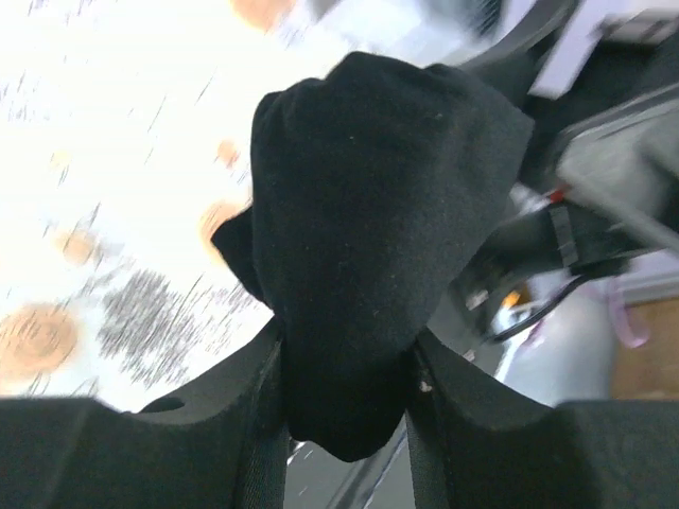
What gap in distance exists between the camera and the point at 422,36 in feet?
1.34

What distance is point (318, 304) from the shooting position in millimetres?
105

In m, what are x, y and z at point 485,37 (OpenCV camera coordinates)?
(0.155, -0.230, 0.477)

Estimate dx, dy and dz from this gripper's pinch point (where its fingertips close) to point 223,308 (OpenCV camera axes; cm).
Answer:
(-6.6, 0.8, 9.7)

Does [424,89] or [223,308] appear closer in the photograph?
[424,89]

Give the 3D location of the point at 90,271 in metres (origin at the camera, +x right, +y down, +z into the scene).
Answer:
(-0.111, 0.008, 0.207)

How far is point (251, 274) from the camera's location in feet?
0.43

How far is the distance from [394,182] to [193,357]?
16.6cm

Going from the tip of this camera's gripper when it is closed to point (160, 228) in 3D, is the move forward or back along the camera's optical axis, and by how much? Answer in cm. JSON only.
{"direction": "forward", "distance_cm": 8.5}

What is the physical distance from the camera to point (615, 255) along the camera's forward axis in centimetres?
34.9

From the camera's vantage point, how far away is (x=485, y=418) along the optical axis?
0.211 feet

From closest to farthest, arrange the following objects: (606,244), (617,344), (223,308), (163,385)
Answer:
(163,385)
(223,308)
(606,244)
(617,344)

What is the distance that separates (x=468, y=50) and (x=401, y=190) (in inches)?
16.43

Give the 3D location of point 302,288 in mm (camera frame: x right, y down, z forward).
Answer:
(-8, 8, 107)

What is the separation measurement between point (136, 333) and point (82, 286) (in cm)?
3.1

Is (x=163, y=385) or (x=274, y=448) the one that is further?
(x=163, y=385)

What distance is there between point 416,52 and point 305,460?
367 millimetres

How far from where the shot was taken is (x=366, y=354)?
0.10 m

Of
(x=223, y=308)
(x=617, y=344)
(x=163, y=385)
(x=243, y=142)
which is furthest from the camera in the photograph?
(x=617, y=344)

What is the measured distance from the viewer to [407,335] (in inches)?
4.22

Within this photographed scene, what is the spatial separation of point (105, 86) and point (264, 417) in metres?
0.21

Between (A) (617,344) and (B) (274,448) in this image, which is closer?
(B) (274,448)

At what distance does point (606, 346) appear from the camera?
62.1cm

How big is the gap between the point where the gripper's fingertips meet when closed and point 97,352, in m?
0.12

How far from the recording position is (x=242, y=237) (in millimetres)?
130

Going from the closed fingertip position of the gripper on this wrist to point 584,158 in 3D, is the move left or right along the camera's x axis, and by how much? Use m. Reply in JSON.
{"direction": "right", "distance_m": 0.069}

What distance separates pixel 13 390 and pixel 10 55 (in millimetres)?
145
